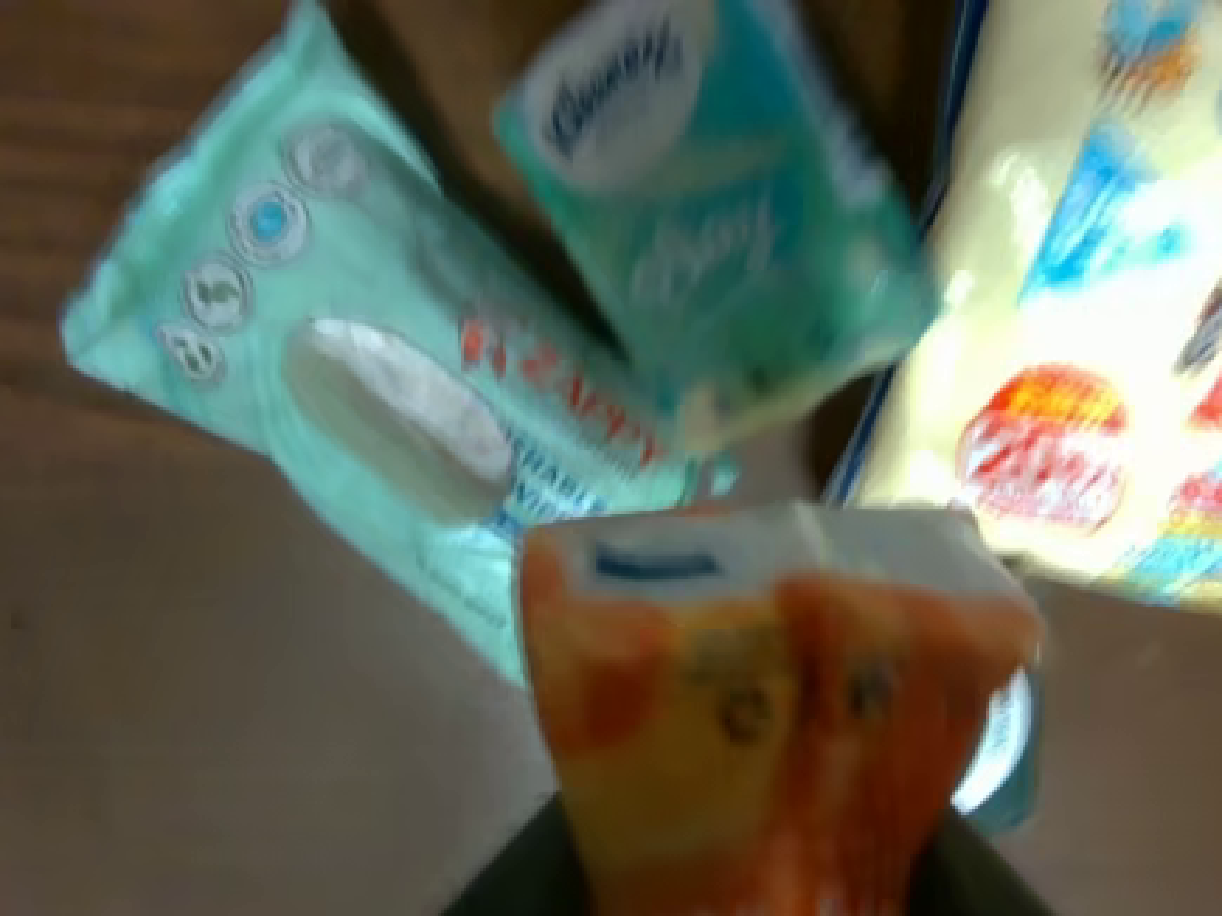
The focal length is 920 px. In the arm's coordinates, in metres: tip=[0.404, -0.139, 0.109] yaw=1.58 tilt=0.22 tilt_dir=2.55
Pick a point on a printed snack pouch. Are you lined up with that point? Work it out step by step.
Printed snack pouch: pixel (776, 647)
Where the gripper would land: (729, 830)
Gap right in the picture ≈ 0.001 m
Gap up in the picture ≈ 0.029 m
Picture right, in the arm's axes = (cos(yaw), sin(yaw)) = (cos(1.58), sin(1.58)) = (-0.009, 1.000)
Picture up, in the arm's axes = (-sin(yaw), cos(yaw)) = (-1.000, -0.009)
Move = gap right × picture right + gap up × picture up = 0.001 × (-0.009, 1.000) + 0.029 × (-1.000, -0.009) = (-0.029, 0.001) m
Goal = tip + move = (0.404, -0.139) + (-0.029, 0.001) = (0.375, -0.138) m
Distance to move = √((-0.029)² + 0.001²) = 0.029 m
Lined up (within 0.02 m)? 0.029 ≥ 0.02, so no
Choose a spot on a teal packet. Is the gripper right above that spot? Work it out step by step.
Teal packet: pixel (301, 307)
Where the gripper would land: (729, 830)
Gap right in the picture ≈ -0.065 m
Gap up in the picture ≈ 0.049 m
Picture right, in the arm's axes = (cos(yaw), sin(yaw)) = (cos(1.58), sin(1.58)) = (-0.009, 1.000)
Picture up, in the arm's axes = (-sin(yaw), cos(yaw)) = (-1.000, -0.009)
Move = gap right × picture right + gap up × picture up = -0.065 × (-0.009, 1.000) + 0.049 × (-1.000, -0.009) = (-0.048, -0.065) m
Goal = tip + move = (0.404, -0.139) + (-0.048, -0.065) = (0.356, -0.204) m
Distance to move = √((-0.048)² + (-0.065)²) = 0.081 m
Lined up (within 0.02 m)? 0.081 ≥ 0.02, so no
